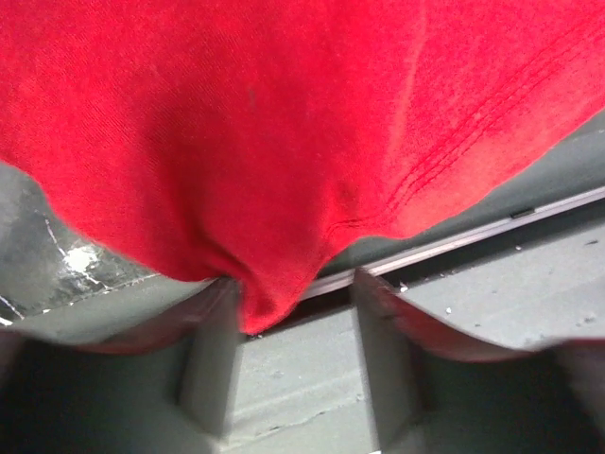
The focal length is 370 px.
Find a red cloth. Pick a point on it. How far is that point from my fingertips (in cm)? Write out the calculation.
Where the fingertips would meet: pixel (299, 278), depth ≈ 14.9 cm
Red cloth: pixel (236, 137), depth ≈ 10.7 cm
Forward = object depth - fingertip depth = 10.7 - 14.9 = -4.2 cm
Right of the fingertips ≈ -1.8 cm
Down from the fingertips ≈ -4.6 cm
Straight-line distance = sqrt(forward^2 + right^2 + down^2) = sqrt((-4.2)^2 + (-1.8)^2 + (-4.6)^2) = 6.5 cm
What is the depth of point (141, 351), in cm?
6.2
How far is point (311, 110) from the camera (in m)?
0.106
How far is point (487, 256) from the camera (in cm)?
15.1
